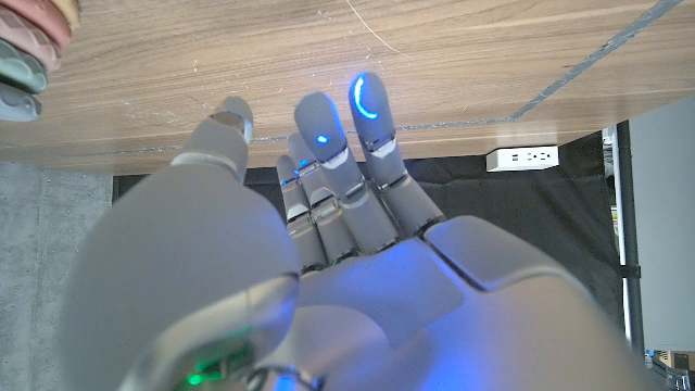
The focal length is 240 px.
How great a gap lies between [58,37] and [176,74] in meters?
0.12

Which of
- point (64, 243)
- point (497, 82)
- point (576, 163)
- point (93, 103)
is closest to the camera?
point (497, 82)

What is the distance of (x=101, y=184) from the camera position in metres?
0.89

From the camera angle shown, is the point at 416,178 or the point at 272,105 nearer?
the point at 272,105

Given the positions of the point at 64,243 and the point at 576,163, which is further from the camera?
the point at 64,243

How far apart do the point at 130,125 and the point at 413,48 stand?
47.9 centimetres

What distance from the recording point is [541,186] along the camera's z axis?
0.65 m

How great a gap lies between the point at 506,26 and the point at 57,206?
47.14 inches

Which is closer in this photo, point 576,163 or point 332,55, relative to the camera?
point 332,55

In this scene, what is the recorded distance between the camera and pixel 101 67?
0.27 metres

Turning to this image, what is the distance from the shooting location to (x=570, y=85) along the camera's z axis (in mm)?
317

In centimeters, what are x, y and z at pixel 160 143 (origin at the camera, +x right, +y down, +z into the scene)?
(-39.4, -11.4, 52.6)

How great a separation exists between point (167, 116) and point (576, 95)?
2.019ft

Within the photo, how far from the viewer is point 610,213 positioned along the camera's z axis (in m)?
0.58

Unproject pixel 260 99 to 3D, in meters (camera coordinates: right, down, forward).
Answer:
(-0.116, -0.132, 0.342)

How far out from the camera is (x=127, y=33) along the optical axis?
21.7 cm

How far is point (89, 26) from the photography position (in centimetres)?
20.9

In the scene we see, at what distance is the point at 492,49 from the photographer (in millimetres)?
246

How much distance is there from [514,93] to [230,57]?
0.37 metres

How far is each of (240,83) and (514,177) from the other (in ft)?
2.31

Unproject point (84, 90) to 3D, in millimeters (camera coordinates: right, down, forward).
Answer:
(-330, -130, 311)

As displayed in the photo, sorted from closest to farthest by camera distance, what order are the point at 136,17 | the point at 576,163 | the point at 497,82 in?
the point at 136,17 → the point at 497,82 → the point at 576,163

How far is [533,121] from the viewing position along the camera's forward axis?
436 millimetres
